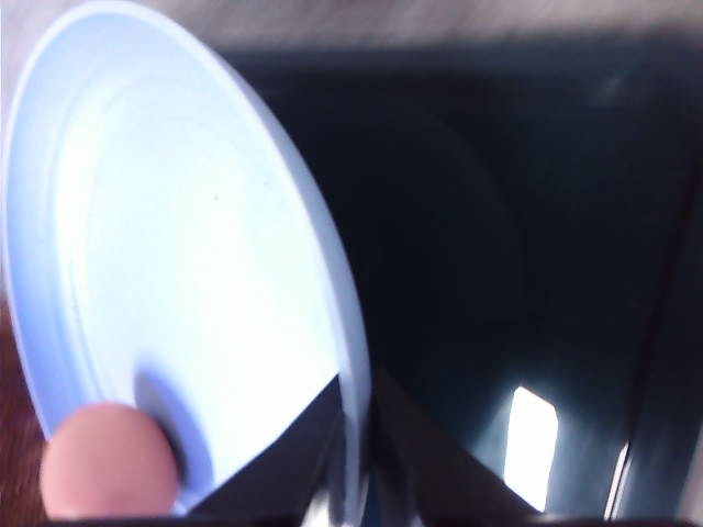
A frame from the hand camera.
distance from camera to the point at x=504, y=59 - 11.8 centimetres.
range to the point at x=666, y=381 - 10.6 centimetres.
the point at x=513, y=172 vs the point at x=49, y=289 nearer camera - The point at x=513, y=172.
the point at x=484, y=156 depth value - 12.4 centimetres.
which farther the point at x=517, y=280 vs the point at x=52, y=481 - The point at x=52, y=481.
